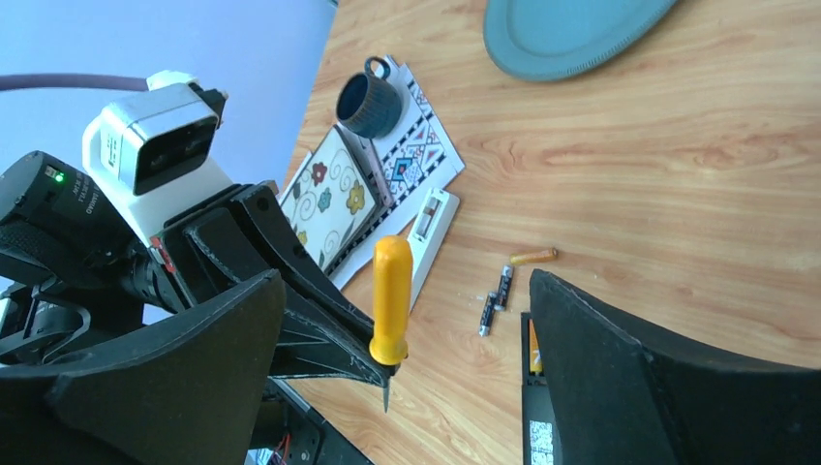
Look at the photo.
How far forward is the dark battery near (505, 280), measured from the fingertips along where the gripper points? Answer: 13.1 cm in the pointing direction.
How much more must the gripper move forward for its fingers to be level with the yellow-handled screwdriver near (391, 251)? Answer: The yellow-handled screwdriver is 1.8 cm ahead.
You're trying to reach the dark battery near (505, 280). Move left or right? Answer: Pretty sure it's right.
